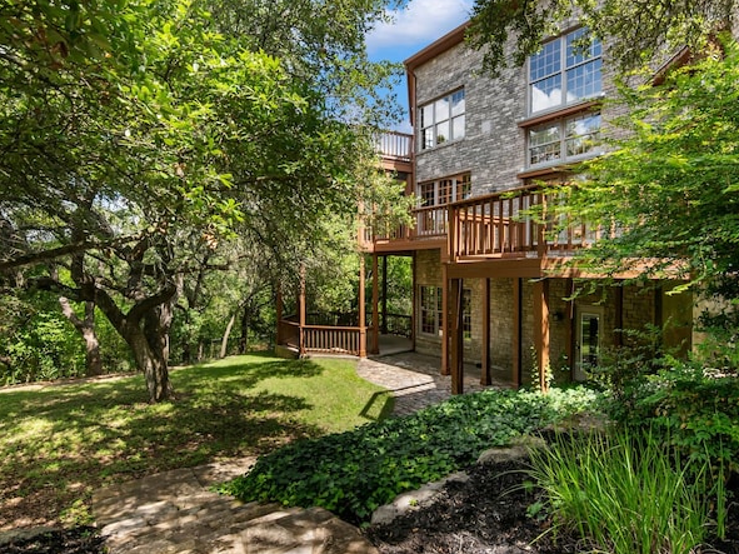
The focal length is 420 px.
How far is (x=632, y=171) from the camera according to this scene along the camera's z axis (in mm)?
3506

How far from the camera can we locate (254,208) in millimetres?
6362

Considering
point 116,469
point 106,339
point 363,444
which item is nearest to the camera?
point 363,444

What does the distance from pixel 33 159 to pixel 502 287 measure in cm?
982

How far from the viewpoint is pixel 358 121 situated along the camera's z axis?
8.67 m

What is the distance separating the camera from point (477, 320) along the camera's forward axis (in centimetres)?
1178

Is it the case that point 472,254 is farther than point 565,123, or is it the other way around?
point 565,123

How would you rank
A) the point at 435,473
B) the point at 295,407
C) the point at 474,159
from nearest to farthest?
the point at 435,473 → the point at 295,407 → the point at 474,159

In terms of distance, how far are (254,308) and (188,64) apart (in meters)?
16.6

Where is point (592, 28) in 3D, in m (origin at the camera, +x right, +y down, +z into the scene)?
(3.04, -3.40, 5.66)

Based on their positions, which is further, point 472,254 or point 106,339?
point 106,339

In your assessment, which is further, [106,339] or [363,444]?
[106,339]

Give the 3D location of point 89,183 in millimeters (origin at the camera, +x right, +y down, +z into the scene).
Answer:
(-2687, -901, 4080)

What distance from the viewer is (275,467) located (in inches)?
175

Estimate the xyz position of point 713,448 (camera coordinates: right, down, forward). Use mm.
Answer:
(2040, 1015, 2440)

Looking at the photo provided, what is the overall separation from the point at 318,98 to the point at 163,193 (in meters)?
2.72

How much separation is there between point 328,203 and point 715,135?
4022 mm

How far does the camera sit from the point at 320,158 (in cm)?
472

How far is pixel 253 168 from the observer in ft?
15.8

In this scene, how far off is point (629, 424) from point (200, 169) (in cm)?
391

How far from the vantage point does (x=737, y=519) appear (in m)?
2.19

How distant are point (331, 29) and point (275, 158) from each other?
3.96 meters

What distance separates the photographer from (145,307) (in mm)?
8348
